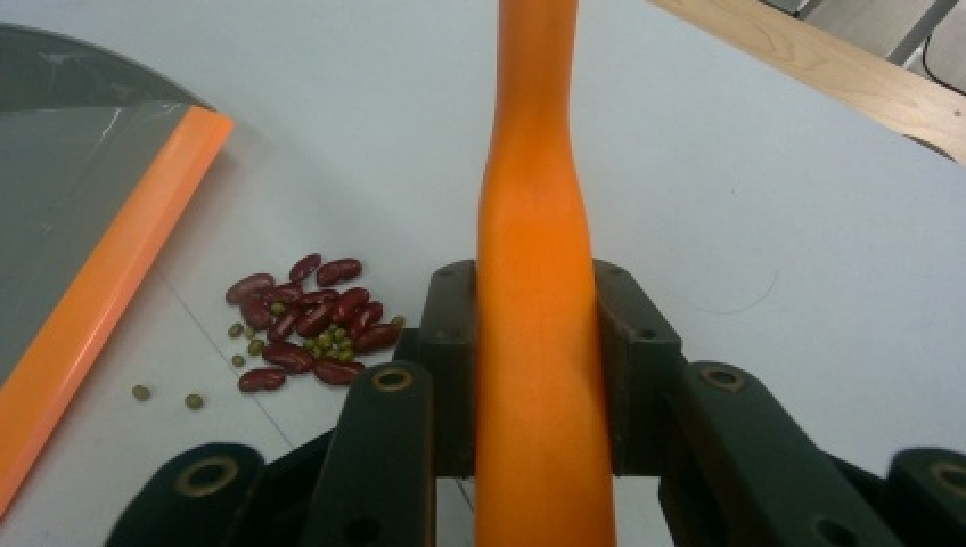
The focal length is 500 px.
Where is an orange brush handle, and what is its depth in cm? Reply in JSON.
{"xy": [545, 495], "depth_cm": 7.2}
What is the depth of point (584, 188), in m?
0.216
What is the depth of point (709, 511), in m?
0.063
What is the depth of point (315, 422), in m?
0.158
